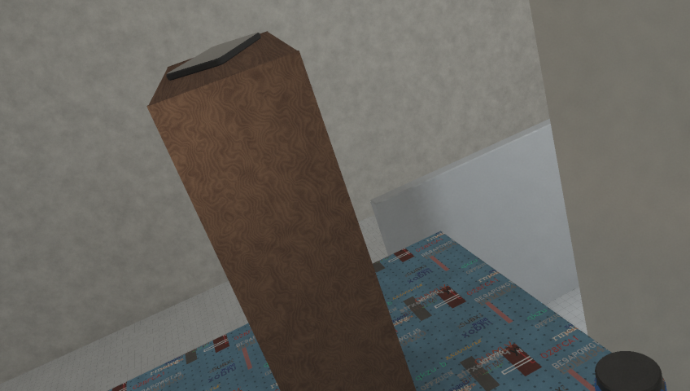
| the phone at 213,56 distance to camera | 67 centimeters |
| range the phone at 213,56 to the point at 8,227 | 236 centimeters |
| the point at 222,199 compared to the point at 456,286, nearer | the point at 222,199 |
